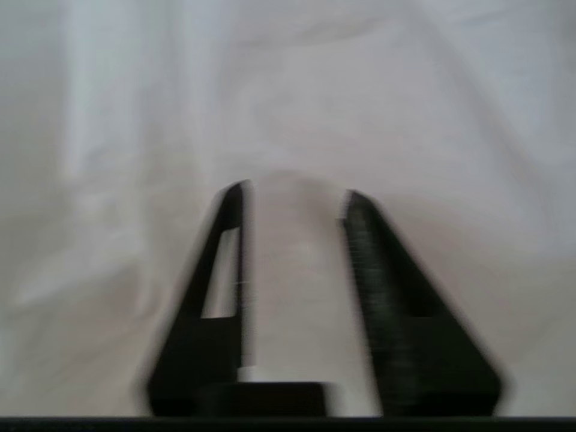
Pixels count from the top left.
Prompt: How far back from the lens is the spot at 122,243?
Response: About 171 mm

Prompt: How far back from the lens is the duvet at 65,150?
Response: About 166 mm

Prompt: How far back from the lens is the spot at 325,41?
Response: About 163 mm

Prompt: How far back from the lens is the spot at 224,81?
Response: About 162 mm

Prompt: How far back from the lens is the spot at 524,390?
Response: About 182 mm

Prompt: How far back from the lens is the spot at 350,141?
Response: About 169 mm

